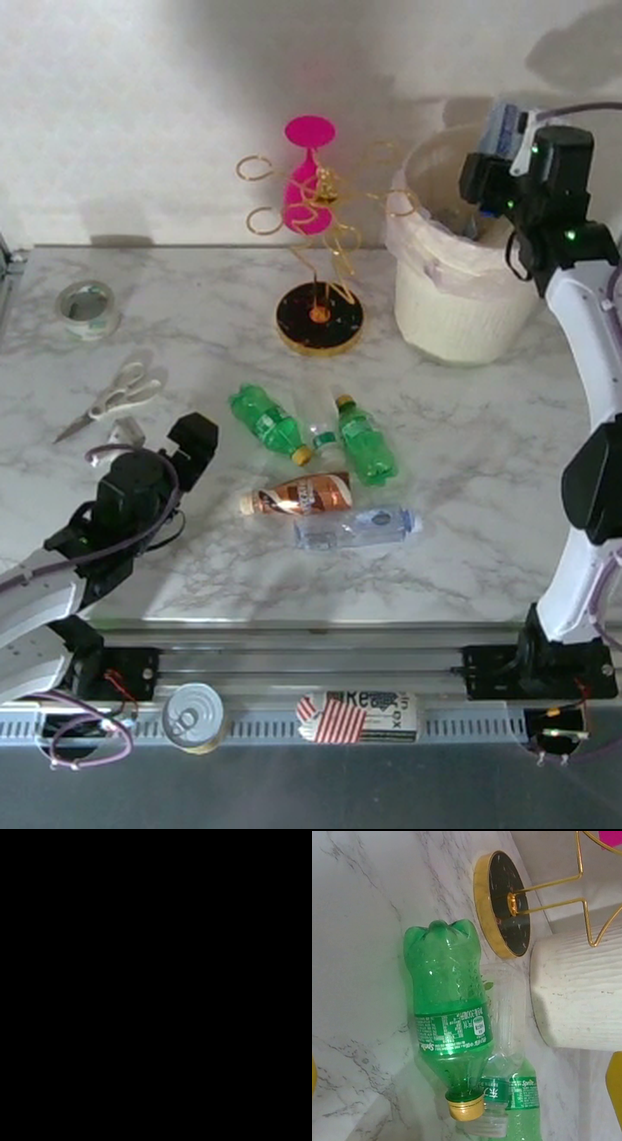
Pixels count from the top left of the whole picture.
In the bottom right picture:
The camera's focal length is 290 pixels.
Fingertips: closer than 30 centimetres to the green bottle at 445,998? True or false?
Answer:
true
